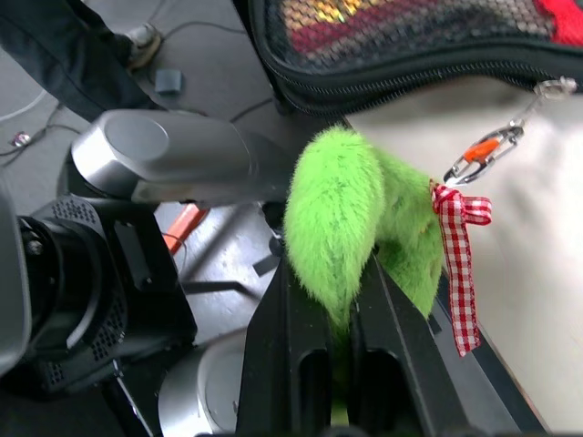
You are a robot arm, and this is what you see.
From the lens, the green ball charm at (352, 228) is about 2.6 inches away.
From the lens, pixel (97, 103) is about 33.2 inches away.
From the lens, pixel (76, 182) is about 11.4 inches away.
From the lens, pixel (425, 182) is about 4.0 inches away.
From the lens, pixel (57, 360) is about 8.3 inches away.
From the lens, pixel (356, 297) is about 2.6 inches away.
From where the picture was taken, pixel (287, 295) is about 2.7 inches away.
